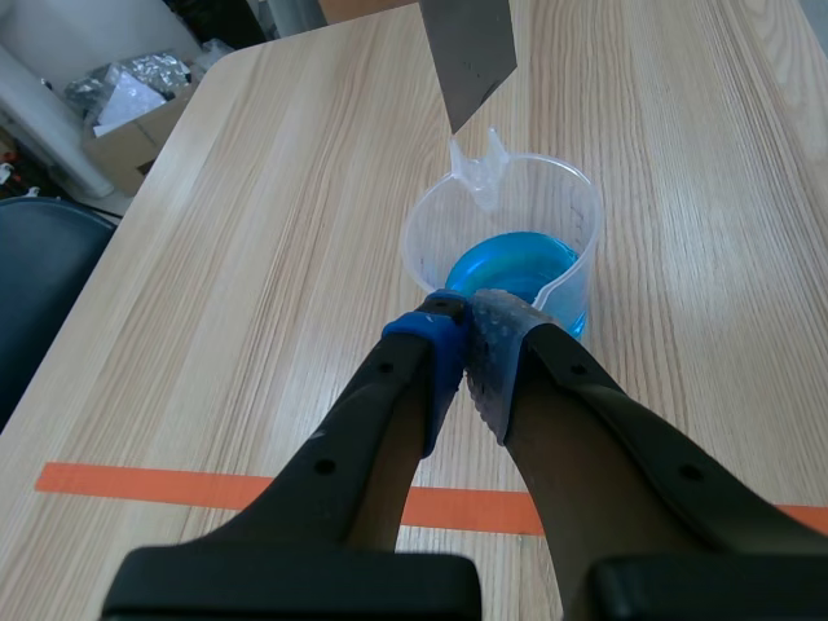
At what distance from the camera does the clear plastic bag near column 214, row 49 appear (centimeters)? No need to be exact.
194 cm
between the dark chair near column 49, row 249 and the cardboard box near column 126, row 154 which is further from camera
the cardboard box
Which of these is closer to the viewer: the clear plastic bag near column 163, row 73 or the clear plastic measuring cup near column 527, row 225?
the clear plastic measuring cup
